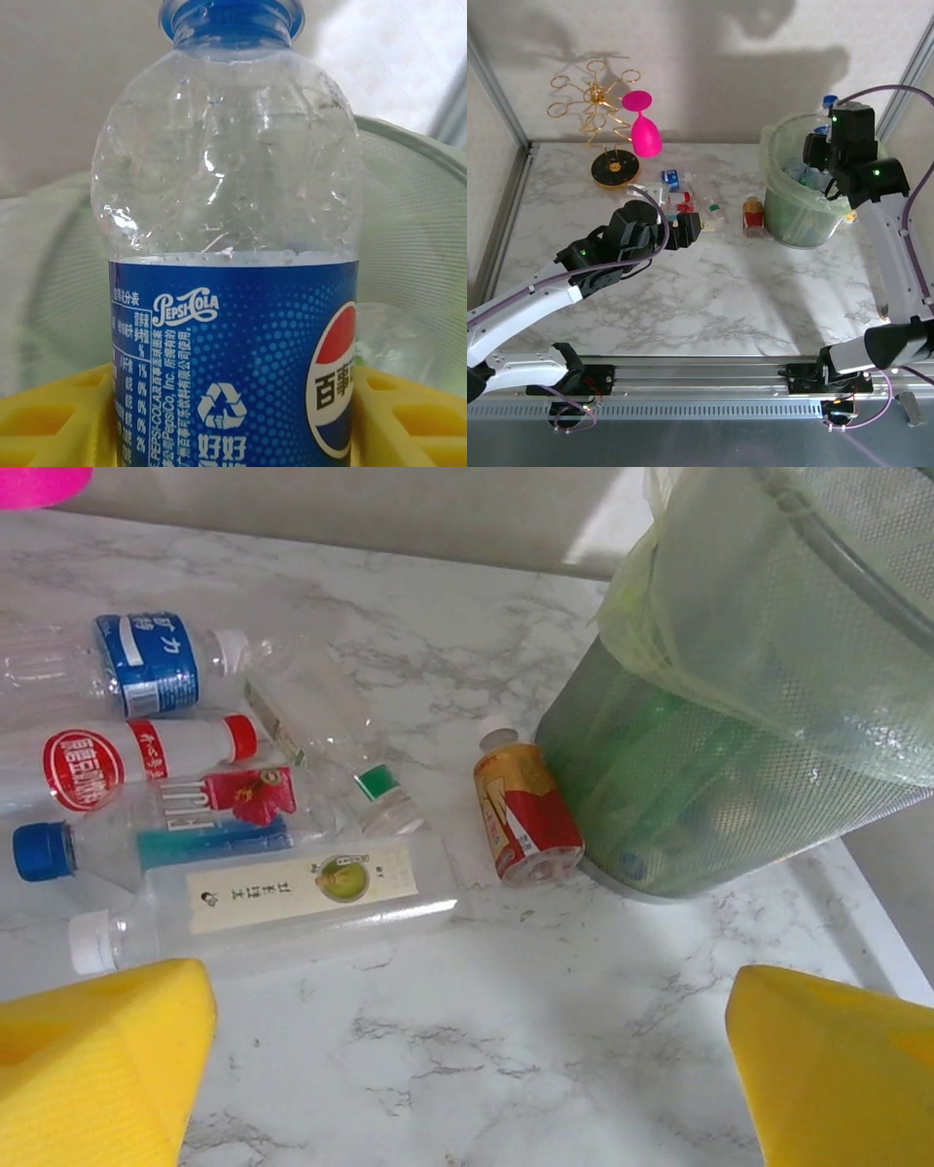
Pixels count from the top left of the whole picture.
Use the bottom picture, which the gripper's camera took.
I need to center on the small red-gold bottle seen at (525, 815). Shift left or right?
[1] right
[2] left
1

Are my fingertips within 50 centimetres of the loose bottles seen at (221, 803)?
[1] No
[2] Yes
2

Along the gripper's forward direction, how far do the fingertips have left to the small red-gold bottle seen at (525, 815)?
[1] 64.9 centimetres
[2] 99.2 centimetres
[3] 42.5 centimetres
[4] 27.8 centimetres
4

